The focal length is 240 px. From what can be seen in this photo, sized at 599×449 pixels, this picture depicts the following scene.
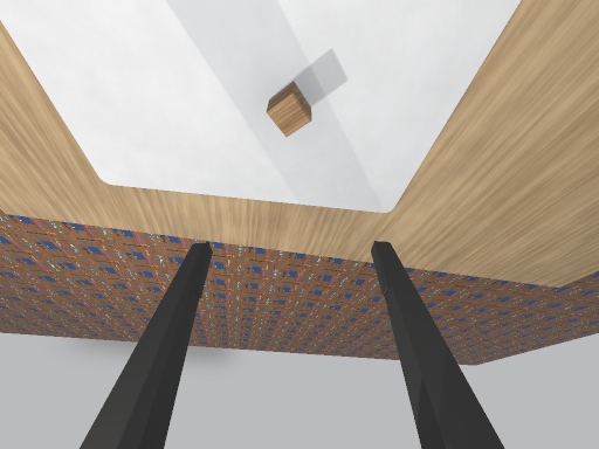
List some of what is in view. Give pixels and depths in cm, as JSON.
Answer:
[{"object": "cube", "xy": [289, 109], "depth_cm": 18.8}]

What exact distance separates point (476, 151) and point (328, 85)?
0.543 ft

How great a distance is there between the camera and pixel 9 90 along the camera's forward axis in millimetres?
206

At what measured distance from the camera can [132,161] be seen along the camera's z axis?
25.8 centimetres

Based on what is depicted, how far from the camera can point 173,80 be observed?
197 millimetres

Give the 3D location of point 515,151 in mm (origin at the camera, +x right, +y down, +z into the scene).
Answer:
(216, -73, 243)

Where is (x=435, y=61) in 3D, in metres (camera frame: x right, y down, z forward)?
(0.103, -0.124, 0.184)

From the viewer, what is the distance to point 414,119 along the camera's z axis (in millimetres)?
219

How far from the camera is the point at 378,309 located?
267.3 cm

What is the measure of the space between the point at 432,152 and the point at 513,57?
86mm

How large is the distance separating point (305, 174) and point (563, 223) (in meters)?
0.354

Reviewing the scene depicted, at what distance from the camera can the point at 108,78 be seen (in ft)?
0.646

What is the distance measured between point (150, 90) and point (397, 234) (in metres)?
0.326

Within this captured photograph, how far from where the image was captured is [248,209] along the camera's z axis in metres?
0.313

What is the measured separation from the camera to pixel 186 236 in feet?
1.179

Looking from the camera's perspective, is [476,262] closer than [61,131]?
No

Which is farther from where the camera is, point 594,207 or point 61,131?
point 594,207

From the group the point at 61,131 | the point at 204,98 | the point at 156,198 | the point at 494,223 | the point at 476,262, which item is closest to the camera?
the point at 204,98
